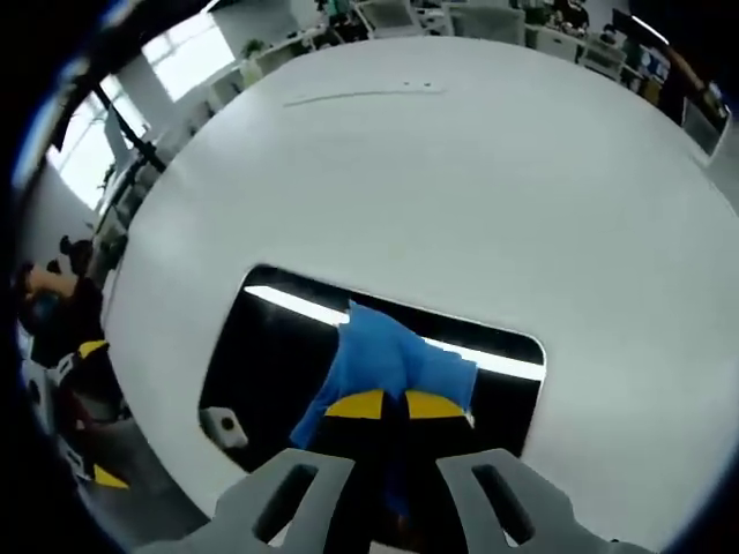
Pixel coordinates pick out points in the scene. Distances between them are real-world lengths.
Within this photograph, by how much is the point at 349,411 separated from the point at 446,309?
3.42 inches

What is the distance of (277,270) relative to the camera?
179mm

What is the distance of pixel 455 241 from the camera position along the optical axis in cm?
16.5

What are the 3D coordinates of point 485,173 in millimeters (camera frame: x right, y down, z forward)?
(90, -96, 186)

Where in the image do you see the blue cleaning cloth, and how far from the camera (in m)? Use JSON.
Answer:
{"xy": [386, 364], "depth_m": 0.115}

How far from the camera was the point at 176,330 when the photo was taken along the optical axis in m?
0.187

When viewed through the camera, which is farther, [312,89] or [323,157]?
[312,89]

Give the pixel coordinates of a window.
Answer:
(189, 51)

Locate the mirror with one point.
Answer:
[278, 347]

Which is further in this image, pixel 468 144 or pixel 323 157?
pixel 323 157

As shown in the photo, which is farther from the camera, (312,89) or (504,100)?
(312,89)

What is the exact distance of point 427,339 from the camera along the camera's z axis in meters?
0.137

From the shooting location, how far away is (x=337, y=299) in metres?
0.159

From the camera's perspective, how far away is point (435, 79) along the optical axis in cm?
29.1

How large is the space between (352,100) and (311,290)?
307 millimetres

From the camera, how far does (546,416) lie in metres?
0.108

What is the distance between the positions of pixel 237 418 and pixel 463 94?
448mm

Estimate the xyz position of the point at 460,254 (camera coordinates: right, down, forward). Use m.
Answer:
(0.053, -0.019, 0.161)

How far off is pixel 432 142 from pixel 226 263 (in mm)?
238

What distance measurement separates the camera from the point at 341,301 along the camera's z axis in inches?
6.22
